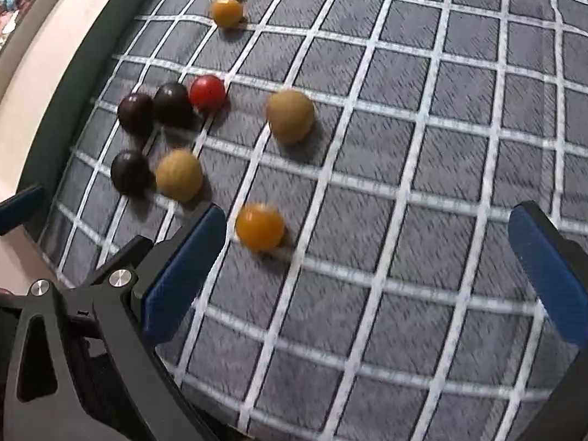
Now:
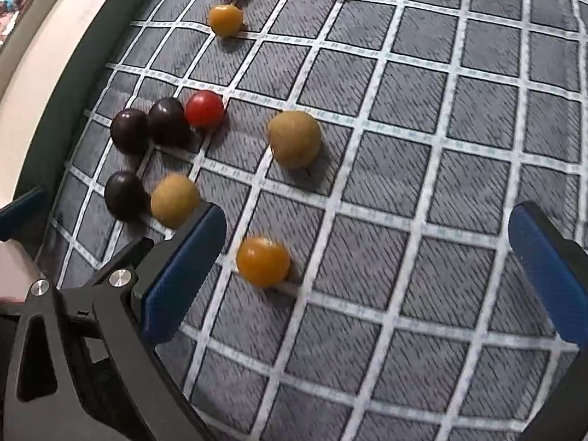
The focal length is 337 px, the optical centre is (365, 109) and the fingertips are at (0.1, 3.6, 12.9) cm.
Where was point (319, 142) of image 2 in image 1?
[312, 119]
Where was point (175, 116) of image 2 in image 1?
[179, 98]
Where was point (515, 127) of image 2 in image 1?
[493, 106]
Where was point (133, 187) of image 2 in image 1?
[138, 166]
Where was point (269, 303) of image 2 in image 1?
[265, 269]
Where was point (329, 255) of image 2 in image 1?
[321, 222]
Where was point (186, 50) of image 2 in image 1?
[190, 41]
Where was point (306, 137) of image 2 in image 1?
[300, 114]
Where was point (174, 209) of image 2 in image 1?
[178, 181]
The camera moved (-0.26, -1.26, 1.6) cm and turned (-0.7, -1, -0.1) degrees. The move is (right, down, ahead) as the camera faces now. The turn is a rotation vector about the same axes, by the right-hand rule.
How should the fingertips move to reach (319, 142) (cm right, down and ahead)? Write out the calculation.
Same point in image 1: (312, 119)
Lens distortion: small
Without the rotation = (312, 119) rotated by (0.7, 1, 0.1) degrees = (318, 115)
Disparity in y = 115 − 142 = -27 px
Pixels from centre = 115 − 109 = 6 px
Depth = (focal length × move down − pixels from centre × move ahead) ÷ disparity = (337 × (-1.26) − 6 × 1.6) ÷ (-27) = (-424.62 − 9.6) ÷ (-27) = -434.22 ÷ (-27) = 16.1 cm
Right of the camera = (x − centre x) × depth ÷ focal length = (319 − 365) × 16.1 ÷ 337 = -2.2 cm
Down from the camera = (y − centre y) × depth ÷ focal length = (142 − 109) × 16.1 ÷ 337 = 1.6 cm
From the fingertips = (right, down, depth) − fingertips = (-2.2, 1.6, 16.1) − (0.1, 3.6, 12.9) = (-2.3, -2.0, 3.2) cm
Between the fingers? no
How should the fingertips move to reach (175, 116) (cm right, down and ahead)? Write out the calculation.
Same point in image 1: (179, 98)
Lens distortion: too large to triangulate
Depth by eye ≈ 16.1 cm
Right of the camera ≈ -10.3 cm
Down from the camera ≈ 0.3 cm
From the fingertips = (right, down, depth) − fingertips = (-10.3, 0.3, 16.1) − (0.1, 3.6, 12.9) = (-10.4, -3.3, 3.2) cm
Between the fingers? no
